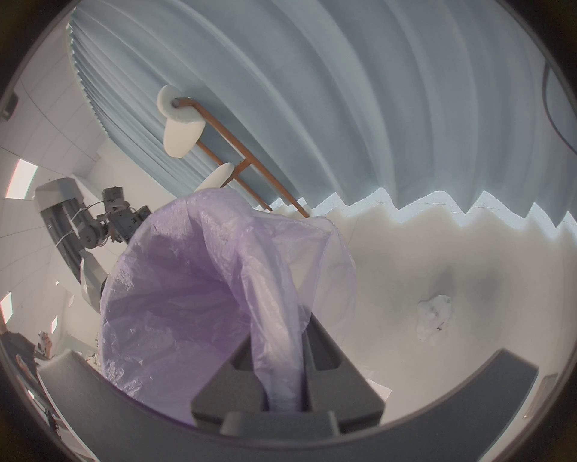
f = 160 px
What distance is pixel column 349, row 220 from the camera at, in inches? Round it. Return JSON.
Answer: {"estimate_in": 25}
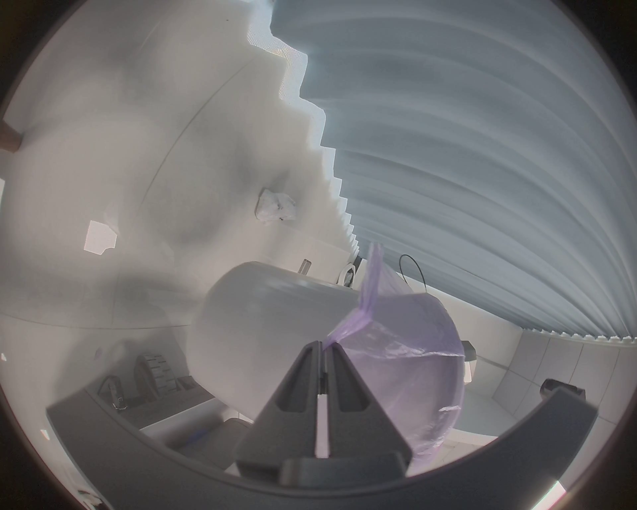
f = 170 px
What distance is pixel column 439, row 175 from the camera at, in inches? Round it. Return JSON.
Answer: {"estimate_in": 17}
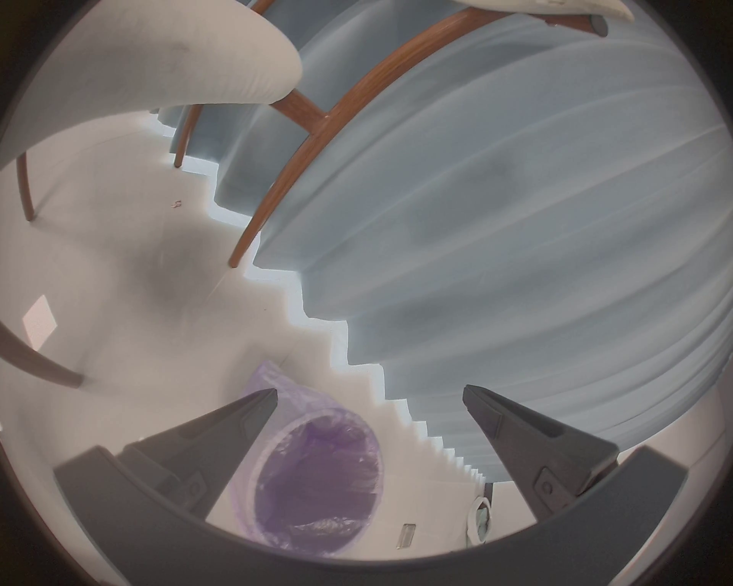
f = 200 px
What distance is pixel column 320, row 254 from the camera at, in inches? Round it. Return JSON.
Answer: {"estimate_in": 19}
